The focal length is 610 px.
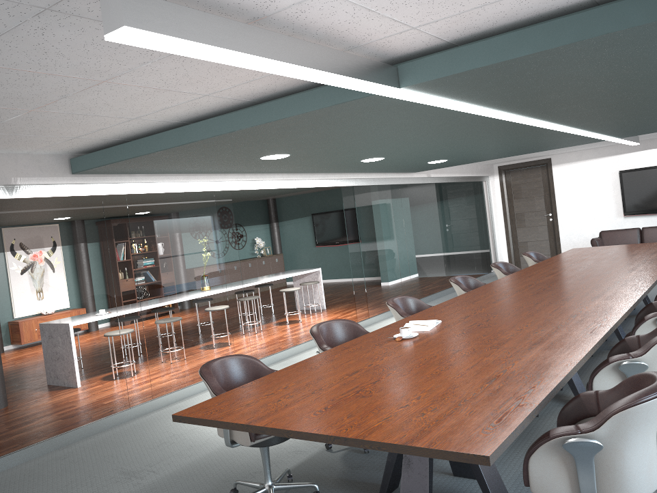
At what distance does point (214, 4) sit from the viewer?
79.7 inches

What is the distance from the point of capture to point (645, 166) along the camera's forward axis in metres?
10.6

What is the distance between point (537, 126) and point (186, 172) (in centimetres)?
312

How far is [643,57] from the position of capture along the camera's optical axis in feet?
9.67

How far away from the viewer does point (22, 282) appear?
440cm

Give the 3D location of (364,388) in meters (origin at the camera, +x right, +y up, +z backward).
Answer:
(0.15, -0.60, -2.57)

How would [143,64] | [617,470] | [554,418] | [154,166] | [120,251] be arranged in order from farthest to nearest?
1. [120,251]
2. [154,166]
3. [554,418]
4. [143,64]
5. [617,470]

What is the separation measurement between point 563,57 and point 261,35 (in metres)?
1.43

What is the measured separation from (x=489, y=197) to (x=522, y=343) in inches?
370

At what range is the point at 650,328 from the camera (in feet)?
12.0

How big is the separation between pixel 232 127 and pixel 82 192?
1849 mm

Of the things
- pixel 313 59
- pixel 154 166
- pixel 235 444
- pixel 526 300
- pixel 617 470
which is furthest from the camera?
pixel 154 166

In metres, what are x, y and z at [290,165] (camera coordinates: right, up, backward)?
(-0.37, 0.80, -5.97)

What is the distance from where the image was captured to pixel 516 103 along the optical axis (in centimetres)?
386

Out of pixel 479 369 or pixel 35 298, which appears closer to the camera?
pixel 479 369

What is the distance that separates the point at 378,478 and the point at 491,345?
0.98 metres

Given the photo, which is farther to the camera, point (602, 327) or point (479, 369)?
point (602, 327)

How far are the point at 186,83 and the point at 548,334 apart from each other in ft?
7.37

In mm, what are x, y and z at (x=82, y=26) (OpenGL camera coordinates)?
(-846, 757, -2082)

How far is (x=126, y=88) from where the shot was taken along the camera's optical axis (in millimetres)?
2952

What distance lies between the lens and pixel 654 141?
10.4 meters

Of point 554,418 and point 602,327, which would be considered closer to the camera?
point 602,327

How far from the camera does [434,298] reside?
9708mm
